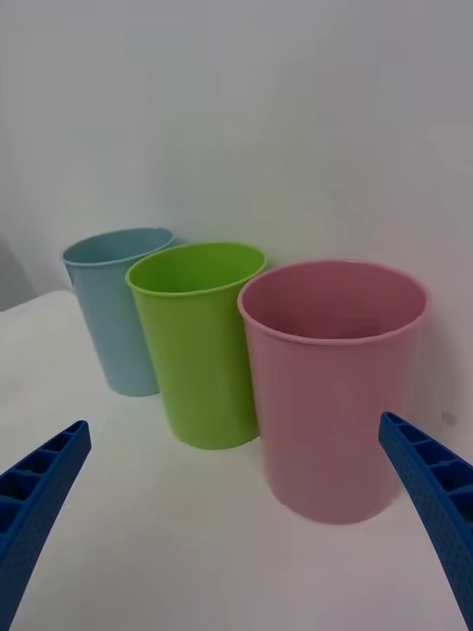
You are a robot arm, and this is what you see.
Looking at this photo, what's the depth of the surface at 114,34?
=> 0.519 m
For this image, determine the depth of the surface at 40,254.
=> 1.058 m
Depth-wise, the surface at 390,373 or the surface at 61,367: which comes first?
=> the surface at 390,373
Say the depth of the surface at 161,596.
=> 0.340 m
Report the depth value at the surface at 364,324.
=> 0.414 m
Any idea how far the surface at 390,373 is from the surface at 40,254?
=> 1.023 m
